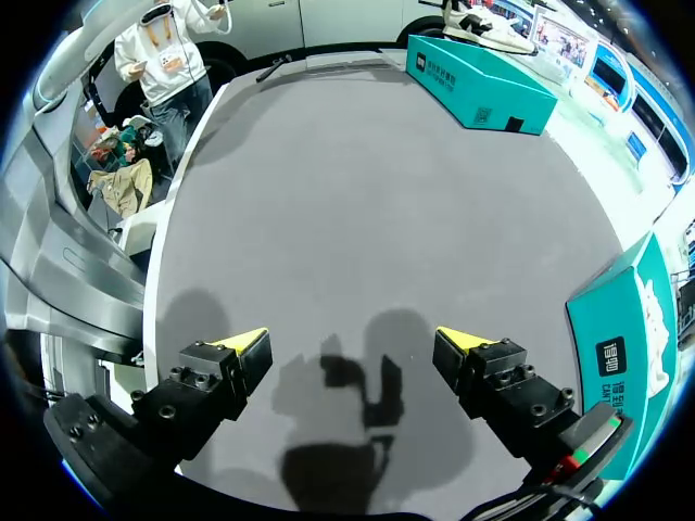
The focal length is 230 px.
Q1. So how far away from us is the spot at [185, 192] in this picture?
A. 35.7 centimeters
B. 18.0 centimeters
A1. A. 35.7 centimeters

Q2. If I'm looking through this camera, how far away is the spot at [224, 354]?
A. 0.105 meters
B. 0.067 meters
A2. B. 0.067 meters

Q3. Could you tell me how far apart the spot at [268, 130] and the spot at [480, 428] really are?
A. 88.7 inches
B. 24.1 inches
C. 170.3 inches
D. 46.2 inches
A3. B. 24.1 inches

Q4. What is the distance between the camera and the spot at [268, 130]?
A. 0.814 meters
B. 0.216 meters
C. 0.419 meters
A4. C. 0.419 meters

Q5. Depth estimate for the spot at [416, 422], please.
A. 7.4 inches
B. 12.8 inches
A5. A. 7.4 inches

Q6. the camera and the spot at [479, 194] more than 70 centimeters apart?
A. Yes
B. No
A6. B. No

